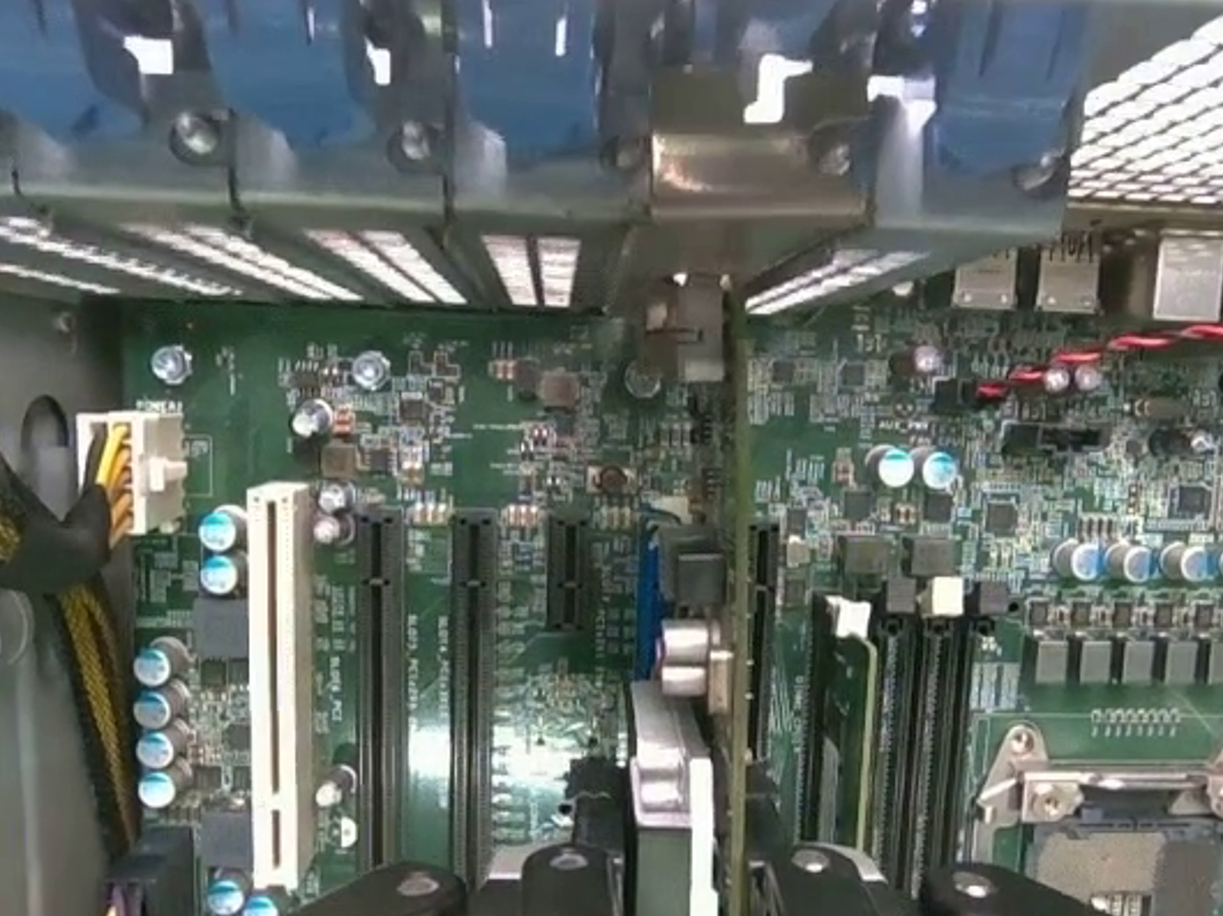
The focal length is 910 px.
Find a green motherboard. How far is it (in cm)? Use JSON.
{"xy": [506, 421], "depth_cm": 19.9}
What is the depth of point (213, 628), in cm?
19.5
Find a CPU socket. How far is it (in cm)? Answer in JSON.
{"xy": [1138, 822], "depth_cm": 21.7}
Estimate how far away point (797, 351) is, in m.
0.201
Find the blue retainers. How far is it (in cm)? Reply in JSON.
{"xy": [529, 40], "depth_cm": 7.4}
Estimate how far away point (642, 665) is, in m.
0.200
